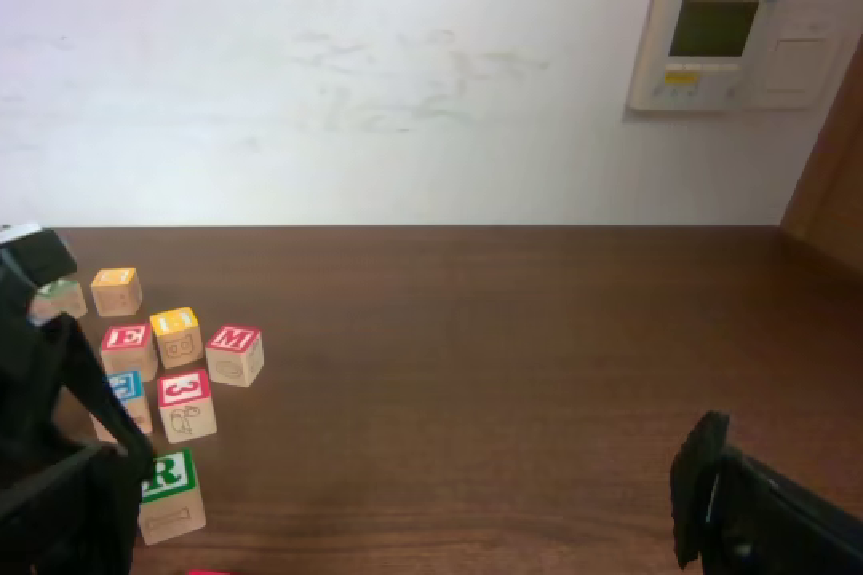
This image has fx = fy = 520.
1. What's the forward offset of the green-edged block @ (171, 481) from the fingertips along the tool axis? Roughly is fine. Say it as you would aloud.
Twelve centimetres.
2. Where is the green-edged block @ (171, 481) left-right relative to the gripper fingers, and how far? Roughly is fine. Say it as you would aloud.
Eleven centimetres to the left.
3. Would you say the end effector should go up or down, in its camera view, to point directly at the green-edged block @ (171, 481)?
Down.
